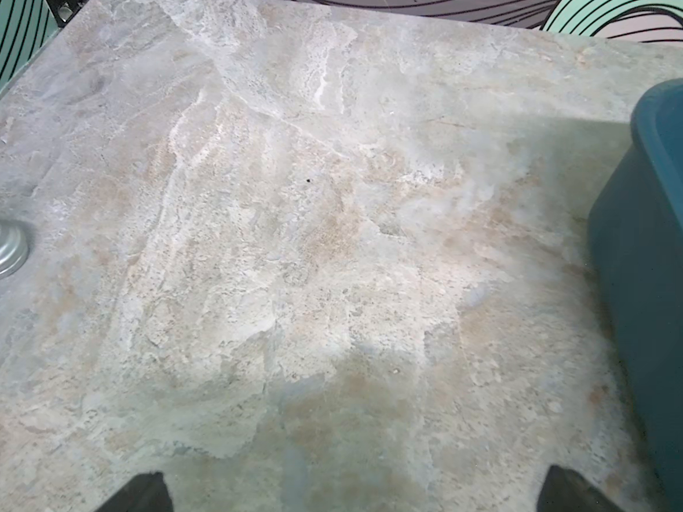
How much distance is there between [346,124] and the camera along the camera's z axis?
0.256 m

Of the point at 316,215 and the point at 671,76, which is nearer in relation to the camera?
the point at 316,215

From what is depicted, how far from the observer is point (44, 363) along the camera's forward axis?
0.166 meters

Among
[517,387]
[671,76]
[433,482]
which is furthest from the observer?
[671,76]

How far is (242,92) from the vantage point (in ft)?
0.887

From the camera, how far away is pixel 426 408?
16.0cm

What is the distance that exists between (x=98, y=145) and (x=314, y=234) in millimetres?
144

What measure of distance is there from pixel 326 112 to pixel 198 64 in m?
0.104

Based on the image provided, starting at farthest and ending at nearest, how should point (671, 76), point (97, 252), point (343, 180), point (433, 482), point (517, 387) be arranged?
point (671, 76) > point (343, 180) > point (97, 252) > point (517, 387) > point (433, 482)

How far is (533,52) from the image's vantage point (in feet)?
1.038

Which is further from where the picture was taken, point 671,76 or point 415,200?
point 671,76

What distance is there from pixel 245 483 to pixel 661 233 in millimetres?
173

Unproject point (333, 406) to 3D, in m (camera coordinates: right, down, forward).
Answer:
(-0.003, 0.058, 0.159)

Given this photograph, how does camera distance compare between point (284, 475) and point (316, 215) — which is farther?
point (316, 215)

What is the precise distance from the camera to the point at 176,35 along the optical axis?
0.307 meters

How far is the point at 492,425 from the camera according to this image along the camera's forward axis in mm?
156

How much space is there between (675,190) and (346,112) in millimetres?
186

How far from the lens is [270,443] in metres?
0.151

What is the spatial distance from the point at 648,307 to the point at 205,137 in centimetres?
24.1

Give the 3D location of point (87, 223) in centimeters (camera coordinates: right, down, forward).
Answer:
(-13.1, -1.6, 20.6)

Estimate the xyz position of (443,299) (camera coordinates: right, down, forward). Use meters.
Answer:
(0.050, 0.020, 0.187)

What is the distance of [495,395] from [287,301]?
3.94 inches

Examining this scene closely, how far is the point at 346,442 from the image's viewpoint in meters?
0.152
